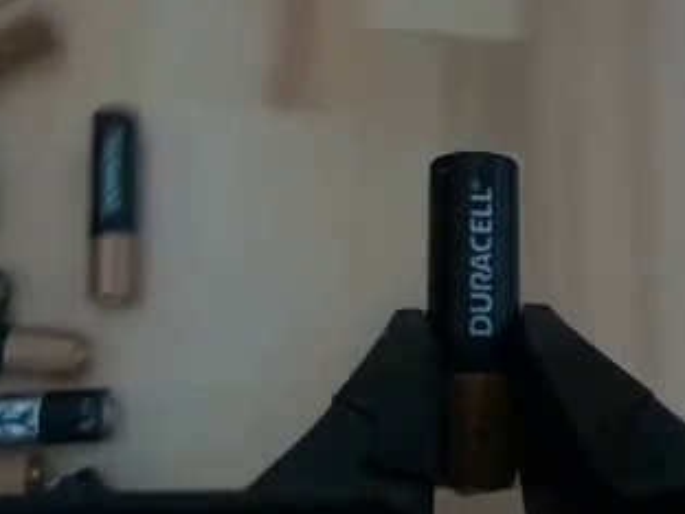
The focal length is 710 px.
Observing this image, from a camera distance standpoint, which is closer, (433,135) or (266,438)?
(266,438)

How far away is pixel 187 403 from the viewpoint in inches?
6.04

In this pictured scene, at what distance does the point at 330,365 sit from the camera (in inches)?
6.18

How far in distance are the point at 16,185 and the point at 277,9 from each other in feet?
0.245

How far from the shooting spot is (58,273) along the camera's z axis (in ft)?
0.522

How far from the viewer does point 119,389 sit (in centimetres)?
15.3

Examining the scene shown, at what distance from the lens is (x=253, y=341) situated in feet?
0.517

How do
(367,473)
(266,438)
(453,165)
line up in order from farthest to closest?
(266,438)
(453,165)
(367,473)

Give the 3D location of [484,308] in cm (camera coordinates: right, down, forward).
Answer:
(1.9, 0.7, 9.6)

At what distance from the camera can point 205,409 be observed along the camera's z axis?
15.3cm

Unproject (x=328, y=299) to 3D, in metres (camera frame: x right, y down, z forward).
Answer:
(-0.003, 0.009, 0.161)

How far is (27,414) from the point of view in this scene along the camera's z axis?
0.470ft

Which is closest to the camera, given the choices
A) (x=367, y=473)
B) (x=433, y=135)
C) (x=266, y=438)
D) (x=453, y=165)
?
(x=367, y=473)

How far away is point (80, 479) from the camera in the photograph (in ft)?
0.477

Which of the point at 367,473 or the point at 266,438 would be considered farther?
the point at 266,438

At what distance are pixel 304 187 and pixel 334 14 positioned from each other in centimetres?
4.8

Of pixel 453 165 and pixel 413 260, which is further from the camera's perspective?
pixel 413 260

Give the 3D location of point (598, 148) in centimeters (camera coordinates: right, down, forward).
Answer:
(6.4, -2.7, 17.5)

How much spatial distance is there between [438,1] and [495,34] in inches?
0.68

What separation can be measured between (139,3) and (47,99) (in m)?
0.033

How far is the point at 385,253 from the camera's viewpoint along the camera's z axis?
0.164 m

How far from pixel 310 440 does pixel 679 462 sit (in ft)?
0.107

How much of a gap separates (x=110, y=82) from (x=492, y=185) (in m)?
0.110
